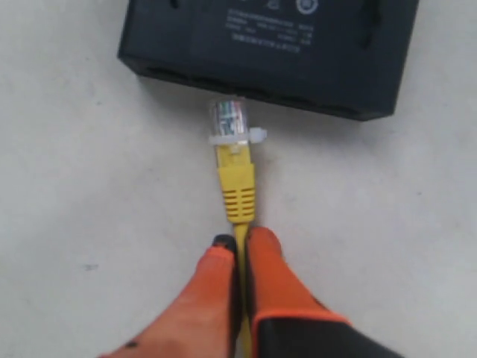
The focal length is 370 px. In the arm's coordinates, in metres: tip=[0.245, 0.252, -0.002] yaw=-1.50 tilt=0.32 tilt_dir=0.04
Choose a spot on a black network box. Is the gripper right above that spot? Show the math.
Black network box: pixel (325, 56)
Where the gripper would land: (241, 261)
Error right in the image ≈ 0.022 m
Error up in the image ≈ 0.065 m
Image right, in the arm's axes = (cos(yaw), sin(yaw)) = (cos(-1.50), sin(-1.50)) = (0.071, -0.997)
Image up, in the arm's axes = (-sin(yaw), cos(yaw)) = (0.997, 0.071)
Move = error right × image right + error up × image up = 0.022 × (0.071, -0.997) + 0.065 × (0.997, 0.071) = (0.066, -0.017) m
Goal = tip + move = (0.245, 0.252) + (0.066, -0.017) = (0.311, 0.235) m
Distance to move = √(0.066² + (-0.017)²) = 0.068 m
Lined up (within 0.02 m)? 0.068 ≥ 0.02, so no
